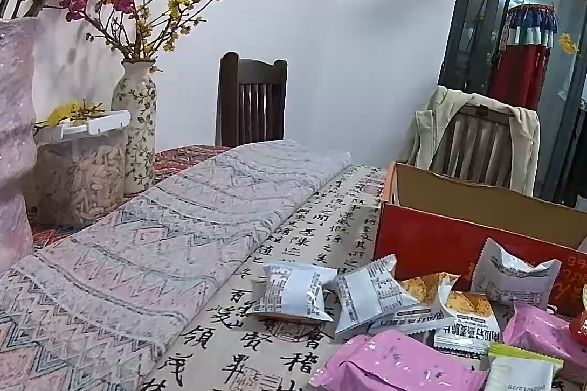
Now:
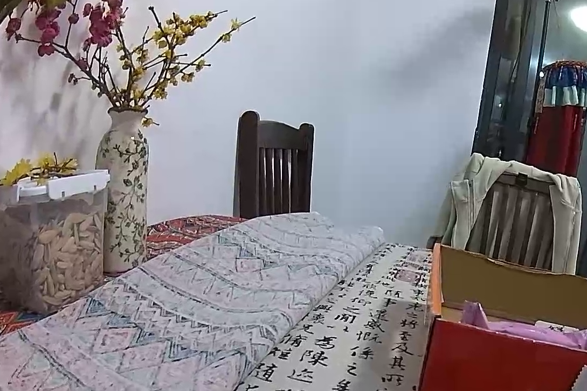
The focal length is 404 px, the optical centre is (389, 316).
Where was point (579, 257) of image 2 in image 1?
[538, 184]
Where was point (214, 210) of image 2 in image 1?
[200, 141]
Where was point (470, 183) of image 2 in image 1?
[433, 113]
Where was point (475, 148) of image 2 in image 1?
[440, 81]
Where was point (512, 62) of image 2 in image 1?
[482, 0]
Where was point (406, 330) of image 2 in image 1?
[368, 225]
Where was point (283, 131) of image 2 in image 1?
[259, 68]
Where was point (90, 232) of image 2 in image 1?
[115, 161]
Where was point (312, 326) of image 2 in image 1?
[296, 222]
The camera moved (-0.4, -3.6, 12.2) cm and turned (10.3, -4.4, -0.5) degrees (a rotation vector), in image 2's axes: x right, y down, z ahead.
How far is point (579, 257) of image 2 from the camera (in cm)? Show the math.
Match in image 1: (538, 184)
Lens distortion: too large to triangulate
Depth by eye ~ 208.4 cm
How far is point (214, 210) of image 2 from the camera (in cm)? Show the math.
Match in image 1: (200, 141)
Lens distortion: too large to triangulate
Depth by eye ~ 81.4 cm
